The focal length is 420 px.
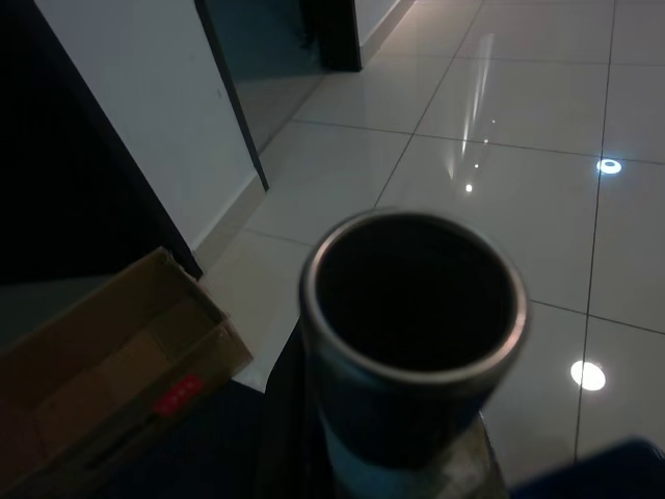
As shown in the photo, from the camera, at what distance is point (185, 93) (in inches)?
33.43

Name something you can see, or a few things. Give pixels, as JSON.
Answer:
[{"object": "tube", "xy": [416, 311]}]

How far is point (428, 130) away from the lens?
1.229m

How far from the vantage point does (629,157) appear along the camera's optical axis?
104.1 cm

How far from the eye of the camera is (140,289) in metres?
0.866

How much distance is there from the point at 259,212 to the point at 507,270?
1085 mm

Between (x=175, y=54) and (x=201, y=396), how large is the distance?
0.664 meters

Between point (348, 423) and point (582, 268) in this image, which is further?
point (582, 268)

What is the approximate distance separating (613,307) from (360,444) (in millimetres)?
969

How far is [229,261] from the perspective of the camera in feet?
3.378

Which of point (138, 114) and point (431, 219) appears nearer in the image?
point (431, 219)

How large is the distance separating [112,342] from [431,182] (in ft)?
2.817

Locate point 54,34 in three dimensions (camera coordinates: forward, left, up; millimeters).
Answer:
(590, 397, 318)

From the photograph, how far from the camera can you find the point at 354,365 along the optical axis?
52 mm

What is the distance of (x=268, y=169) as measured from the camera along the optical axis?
1.227 metres

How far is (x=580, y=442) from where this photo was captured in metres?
0.696

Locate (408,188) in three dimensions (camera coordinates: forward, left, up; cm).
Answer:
(109.1, -21.4, 17.0)
